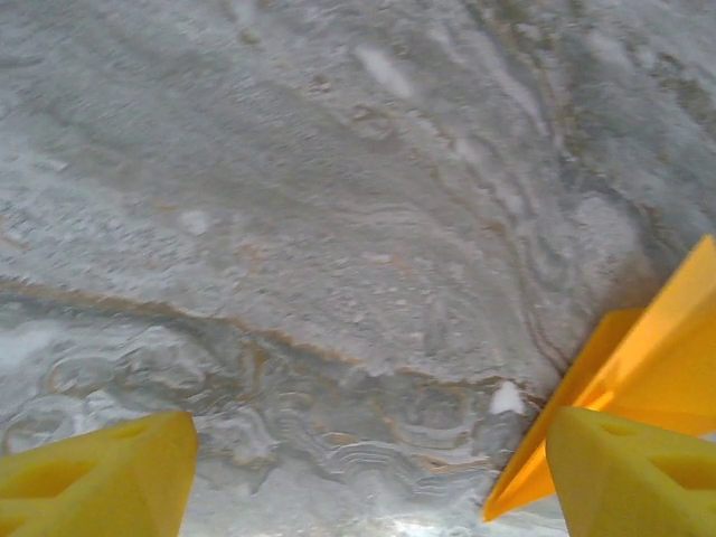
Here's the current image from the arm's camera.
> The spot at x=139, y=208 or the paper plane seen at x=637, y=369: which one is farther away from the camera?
the paper plane seen at x=637, y=369
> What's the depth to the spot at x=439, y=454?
21.8 cm
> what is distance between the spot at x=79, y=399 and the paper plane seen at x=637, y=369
27.1 cm
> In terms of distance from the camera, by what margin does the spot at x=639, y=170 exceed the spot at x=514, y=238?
3.6 cm
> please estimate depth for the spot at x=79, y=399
16.4 cm
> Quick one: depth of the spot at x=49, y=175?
16.2 cm
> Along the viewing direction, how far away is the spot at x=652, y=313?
23.5 cm
